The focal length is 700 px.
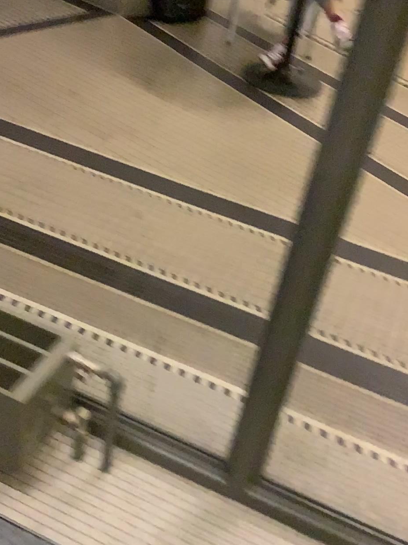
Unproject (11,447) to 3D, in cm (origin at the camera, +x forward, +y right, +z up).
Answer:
(139, -38, -34)

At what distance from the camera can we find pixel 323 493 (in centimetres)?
163

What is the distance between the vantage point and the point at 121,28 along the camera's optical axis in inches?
153

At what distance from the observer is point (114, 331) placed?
1949mm

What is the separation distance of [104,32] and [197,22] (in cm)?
60

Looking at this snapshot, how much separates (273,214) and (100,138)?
799 millimetres

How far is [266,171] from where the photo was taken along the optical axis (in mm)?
2788

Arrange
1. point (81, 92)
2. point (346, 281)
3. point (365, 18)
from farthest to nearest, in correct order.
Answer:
point (81, 92), point (346, 281), point (365, 18)

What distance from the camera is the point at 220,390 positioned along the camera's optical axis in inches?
72.0

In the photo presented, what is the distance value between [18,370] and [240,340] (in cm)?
81

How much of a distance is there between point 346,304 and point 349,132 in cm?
99

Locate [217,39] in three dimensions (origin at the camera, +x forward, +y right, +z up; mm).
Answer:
(3917, 74, 1320)

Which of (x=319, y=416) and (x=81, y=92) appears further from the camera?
(x=81, y=92)

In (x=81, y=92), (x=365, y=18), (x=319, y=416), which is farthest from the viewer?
(x=81, y=92)

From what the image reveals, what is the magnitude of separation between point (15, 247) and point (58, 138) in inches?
30.2

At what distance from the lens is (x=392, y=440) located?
5.85ft

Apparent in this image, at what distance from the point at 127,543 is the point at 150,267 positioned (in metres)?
0.95

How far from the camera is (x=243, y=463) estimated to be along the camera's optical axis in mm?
1473

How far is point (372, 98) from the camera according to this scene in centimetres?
101

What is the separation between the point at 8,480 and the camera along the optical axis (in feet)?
4.84

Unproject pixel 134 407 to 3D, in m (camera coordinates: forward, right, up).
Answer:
(1.76, -0.17, -0.33)

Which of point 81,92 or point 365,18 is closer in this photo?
point 365,18
